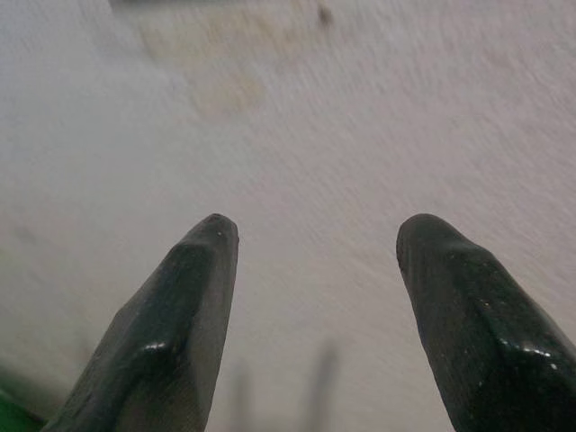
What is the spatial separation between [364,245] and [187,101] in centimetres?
10.9

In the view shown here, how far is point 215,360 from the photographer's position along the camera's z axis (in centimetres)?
7.7

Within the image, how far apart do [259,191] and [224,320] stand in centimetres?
10.7

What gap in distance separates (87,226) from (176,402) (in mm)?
253

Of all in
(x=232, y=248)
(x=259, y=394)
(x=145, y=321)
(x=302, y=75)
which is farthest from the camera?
(x=259, y=394)

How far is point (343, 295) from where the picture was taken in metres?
0.202

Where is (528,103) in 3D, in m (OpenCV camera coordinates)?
(0.078, -0.035, 0.117)

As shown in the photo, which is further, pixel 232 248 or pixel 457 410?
pixel 232 248

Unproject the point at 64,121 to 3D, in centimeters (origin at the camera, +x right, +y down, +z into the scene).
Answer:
(-13.3, -5.4, 21.7)

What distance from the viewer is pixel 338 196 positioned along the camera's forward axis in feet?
0.550

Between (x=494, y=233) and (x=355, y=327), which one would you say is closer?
(x=494, y=233)

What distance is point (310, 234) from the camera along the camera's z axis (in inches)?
7.37

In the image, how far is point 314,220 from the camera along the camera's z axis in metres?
0.181

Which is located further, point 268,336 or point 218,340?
point 268,336

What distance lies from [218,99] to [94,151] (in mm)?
103

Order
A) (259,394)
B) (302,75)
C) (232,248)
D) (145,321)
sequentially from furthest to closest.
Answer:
(259,394) > (302,75) > (232,248) > (145,321)

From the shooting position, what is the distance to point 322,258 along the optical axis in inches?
7.61

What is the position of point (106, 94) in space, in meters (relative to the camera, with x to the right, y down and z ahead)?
(-0.095, -0.061, 0.191)

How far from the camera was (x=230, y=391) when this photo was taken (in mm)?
334

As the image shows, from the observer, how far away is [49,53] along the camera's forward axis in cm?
19.0

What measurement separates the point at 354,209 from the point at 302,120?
0.154ft

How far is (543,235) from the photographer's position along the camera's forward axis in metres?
0.138
